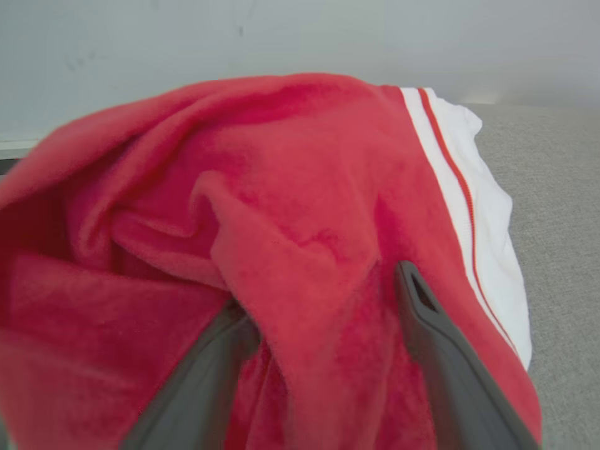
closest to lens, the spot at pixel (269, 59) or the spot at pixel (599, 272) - the spot at pixel (599, 272)
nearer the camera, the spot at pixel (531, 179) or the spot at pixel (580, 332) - the spot at pixel (580, 332)
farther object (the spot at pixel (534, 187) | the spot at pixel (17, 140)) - the spot at pixel (17, 140)
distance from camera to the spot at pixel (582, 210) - 17.1 cm
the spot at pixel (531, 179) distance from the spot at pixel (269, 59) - 34.4 cm
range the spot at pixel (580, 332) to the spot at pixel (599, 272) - 4.2 cm
